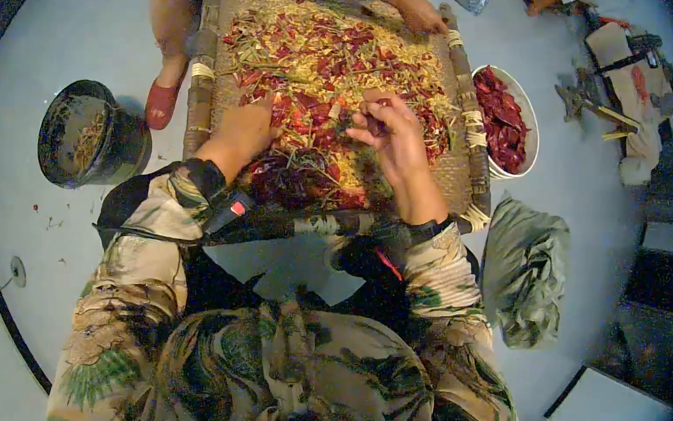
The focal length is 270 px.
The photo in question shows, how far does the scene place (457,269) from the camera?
1.070 feet

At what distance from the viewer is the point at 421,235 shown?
33.1 centimetres

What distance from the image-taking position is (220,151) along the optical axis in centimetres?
30.0

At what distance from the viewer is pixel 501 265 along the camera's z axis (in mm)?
810

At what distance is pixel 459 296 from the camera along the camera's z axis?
324 millimetres

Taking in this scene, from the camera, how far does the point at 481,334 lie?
27.9cm

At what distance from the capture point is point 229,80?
420 millimetres

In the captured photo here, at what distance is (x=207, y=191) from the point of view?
28.1 centimetres

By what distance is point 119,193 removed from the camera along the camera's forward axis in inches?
10.45

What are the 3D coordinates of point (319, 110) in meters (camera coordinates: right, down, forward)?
(-0.030, -0.183, 0.469)
